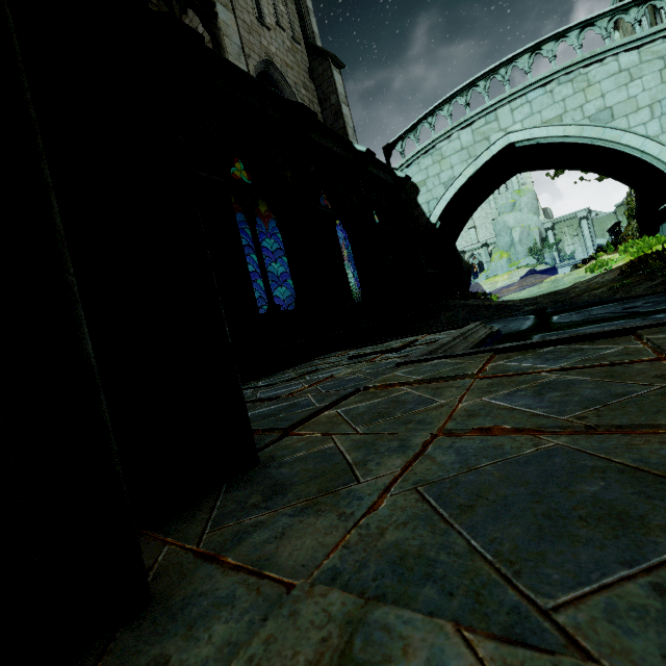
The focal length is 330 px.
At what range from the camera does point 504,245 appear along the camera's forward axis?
146ft

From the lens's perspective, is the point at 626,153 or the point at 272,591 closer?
the point at 272,591

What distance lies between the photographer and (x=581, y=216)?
3969cm

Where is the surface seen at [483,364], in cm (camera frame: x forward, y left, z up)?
(219, -99, -21)

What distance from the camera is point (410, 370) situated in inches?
102

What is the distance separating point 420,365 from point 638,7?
14.3 m

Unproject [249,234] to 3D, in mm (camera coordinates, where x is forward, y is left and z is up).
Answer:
(18766, 4721, 5542)

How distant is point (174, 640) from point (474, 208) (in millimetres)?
17302

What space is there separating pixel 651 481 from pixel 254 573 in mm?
875

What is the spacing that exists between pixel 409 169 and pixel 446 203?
221 cm

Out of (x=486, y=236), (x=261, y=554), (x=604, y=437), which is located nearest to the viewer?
(x=261, y=554)

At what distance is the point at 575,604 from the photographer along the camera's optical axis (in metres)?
0.48

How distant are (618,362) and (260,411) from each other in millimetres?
2106

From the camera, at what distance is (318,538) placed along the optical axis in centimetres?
79

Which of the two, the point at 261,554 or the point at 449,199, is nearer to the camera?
the point at 261,554

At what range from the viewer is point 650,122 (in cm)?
962

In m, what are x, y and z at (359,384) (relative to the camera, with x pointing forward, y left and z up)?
(2.69, -0.21, -0.42)

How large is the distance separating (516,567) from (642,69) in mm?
14781

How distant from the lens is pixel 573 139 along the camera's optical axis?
10688mm

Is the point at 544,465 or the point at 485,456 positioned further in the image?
the point at 485,456

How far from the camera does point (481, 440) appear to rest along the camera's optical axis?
1.15m

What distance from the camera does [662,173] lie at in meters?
9.86

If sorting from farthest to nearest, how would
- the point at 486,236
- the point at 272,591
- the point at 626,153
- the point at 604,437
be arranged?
1. the point at 486,236
2. the point at 626,153
3. the point at 604,437
4. the point at 272,591
